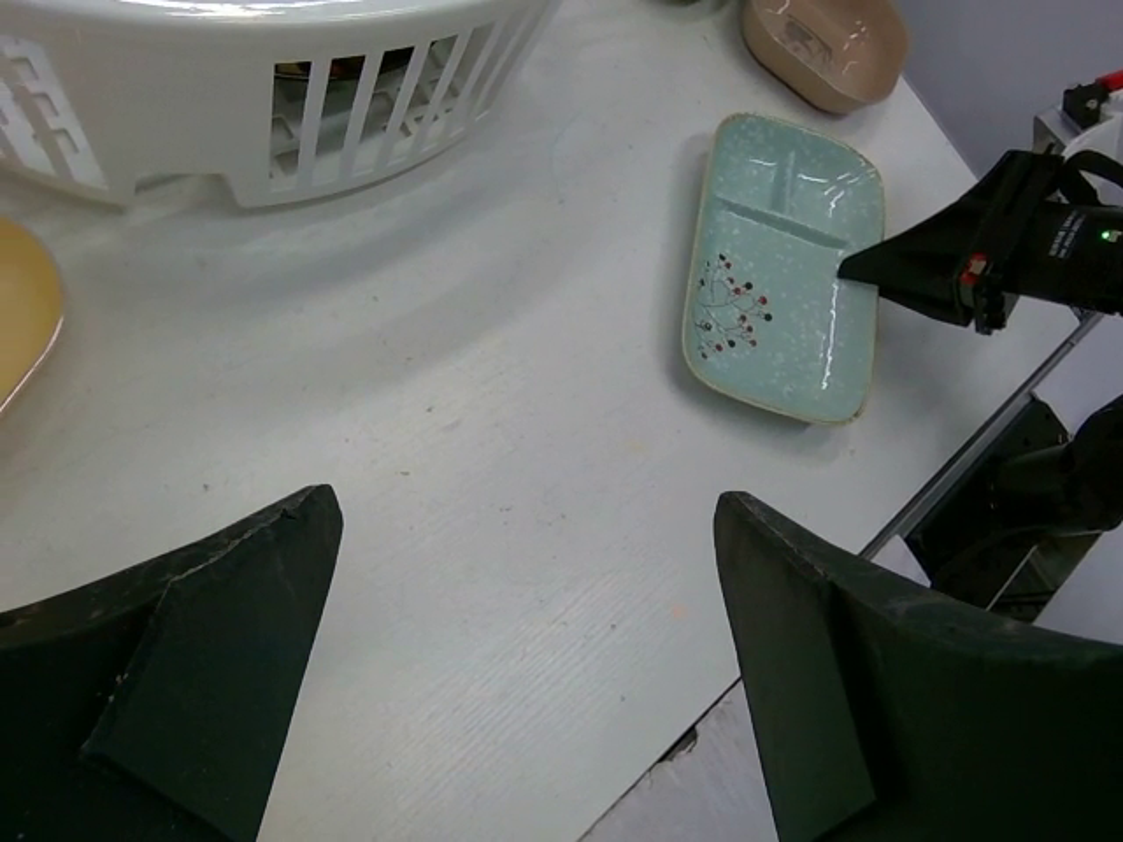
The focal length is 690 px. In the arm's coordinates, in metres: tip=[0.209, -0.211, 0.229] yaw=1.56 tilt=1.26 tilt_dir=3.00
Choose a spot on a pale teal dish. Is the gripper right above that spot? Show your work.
Pale teal dish: at (781, 264)
Where the gripper would land: (377, 601)
Error right in the picture ≈ 0.251 m
Error up in the picture ≈ 0.236 m
Picture right, in the arm's axes = (cos(yaw), sin(yaw)) = (cos(1.56), sin(1.56)) = (0.011, 1.000)
Picture up, in the arm's axes = (-sin(yaw), cos(yaw)) = (-1.000, 0.011)
Move = error right × picture right + error up × picture up = 0.251 × (0.011, 1.000) + 0.236 × (-1.000, 0.011) = (-0.233, 0.254) m
Target = tip + move = (0.209, -0.211) + (-0.233, 0.254) = (-0.024, 0.043) m
Length of the move = √((-0.233)² + 0.254²) = 0.345 m
Lined up (within 0.02 m)? 0.345 ≥ 0.02, so no
